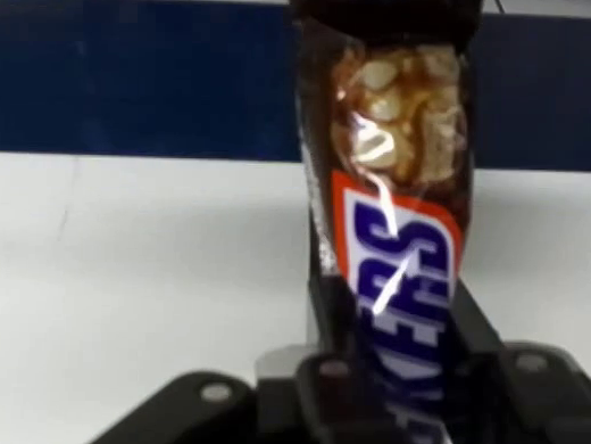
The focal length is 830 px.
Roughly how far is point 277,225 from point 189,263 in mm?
29

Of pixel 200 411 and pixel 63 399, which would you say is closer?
pixel 200 411

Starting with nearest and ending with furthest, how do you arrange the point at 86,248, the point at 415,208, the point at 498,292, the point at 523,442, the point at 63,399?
the point at 523,442 → the point at 415,208 → the point at 86,248 → the point at 498,292 → the point at 63,399

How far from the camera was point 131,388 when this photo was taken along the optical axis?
0.911 ft

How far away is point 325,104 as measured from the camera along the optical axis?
0.142m

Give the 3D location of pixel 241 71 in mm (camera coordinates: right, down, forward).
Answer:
(-15, -42, 233)

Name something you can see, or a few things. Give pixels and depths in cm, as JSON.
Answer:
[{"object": "snack bar", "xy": [396, 222], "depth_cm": 14.5}]

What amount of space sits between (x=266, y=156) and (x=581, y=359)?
13.4 centimetres

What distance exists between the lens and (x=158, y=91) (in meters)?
0.223

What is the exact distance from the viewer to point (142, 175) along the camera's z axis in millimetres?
211

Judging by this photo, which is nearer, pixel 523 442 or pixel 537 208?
pixel 523 442

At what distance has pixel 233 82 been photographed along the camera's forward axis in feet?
0.753

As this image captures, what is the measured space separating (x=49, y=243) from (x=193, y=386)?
119 millimetres

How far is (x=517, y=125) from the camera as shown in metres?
0.232

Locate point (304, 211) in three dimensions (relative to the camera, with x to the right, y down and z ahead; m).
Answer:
(0.002, -0.003, 0.223)

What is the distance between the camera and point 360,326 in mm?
150

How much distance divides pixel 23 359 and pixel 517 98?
0.564ft

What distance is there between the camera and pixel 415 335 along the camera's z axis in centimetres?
15.1
